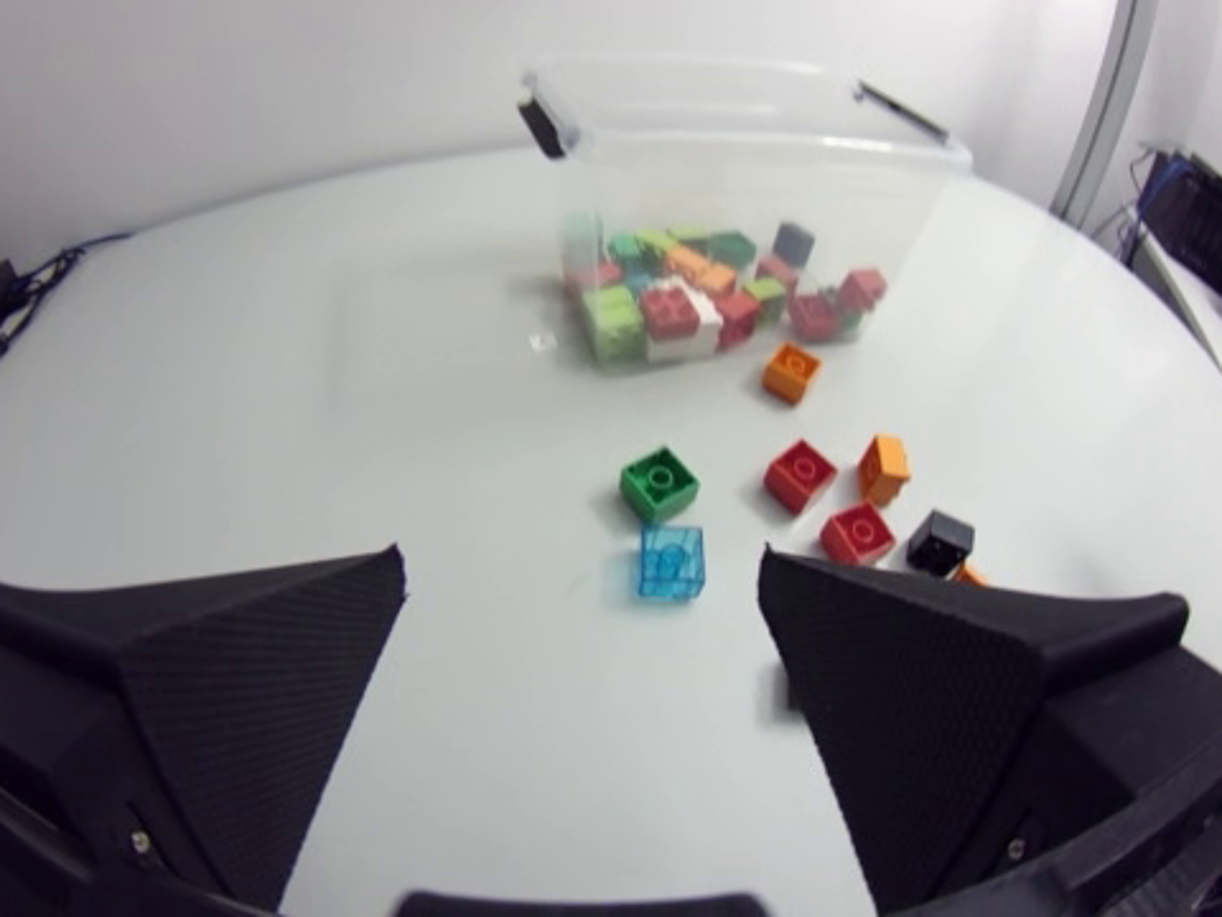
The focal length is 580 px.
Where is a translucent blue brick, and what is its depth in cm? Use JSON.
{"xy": [673, 543], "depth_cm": 28.6}
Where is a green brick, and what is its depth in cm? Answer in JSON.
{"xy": [658, 482], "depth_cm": 32.1}
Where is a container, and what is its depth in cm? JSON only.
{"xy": [752, 174], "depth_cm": 28.4}
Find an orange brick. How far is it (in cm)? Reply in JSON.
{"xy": [787, 378], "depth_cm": 37.2}
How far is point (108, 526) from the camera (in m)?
0.292
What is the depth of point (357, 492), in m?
0.324
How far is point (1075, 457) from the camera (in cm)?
35.4
